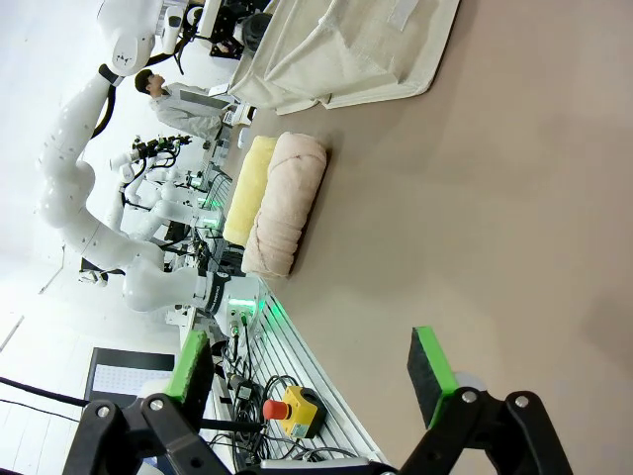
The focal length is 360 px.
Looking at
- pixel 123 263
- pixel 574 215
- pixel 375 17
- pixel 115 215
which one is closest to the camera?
pixel 574 215

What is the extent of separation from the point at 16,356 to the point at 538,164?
14.783 feet

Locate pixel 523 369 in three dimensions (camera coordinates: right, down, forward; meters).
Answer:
(0.127, 0.077, 0.186)

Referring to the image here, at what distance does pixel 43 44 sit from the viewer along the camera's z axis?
330.4 cm

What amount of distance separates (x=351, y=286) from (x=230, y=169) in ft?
7.09

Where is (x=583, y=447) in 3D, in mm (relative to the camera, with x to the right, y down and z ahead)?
(146, 111, 133)

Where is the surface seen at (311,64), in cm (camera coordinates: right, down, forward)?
(-0.7, -20.6, 37.6)

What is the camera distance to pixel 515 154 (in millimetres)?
227

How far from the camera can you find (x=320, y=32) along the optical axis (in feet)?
0.95

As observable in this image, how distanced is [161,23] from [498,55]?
1.872 ft

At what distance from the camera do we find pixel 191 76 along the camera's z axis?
4.44 metres

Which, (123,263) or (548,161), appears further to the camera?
(123,263)

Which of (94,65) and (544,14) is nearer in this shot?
(544,14)

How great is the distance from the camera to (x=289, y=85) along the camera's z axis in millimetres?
482

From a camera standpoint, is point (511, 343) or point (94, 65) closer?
point (511, 343)

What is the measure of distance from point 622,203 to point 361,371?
0.867 ft

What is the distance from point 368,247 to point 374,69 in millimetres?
183

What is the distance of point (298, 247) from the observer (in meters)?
0.53

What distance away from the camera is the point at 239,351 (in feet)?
3.49

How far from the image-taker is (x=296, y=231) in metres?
0.51

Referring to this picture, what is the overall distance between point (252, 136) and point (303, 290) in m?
0.72

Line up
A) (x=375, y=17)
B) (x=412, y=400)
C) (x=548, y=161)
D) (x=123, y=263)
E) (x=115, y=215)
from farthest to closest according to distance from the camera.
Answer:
(x=115, y=215) > (x=123, y=263) > (x=375, y=17) > (x=412, y=400) > (x=548, y=161)

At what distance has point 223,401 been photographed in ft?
3.64
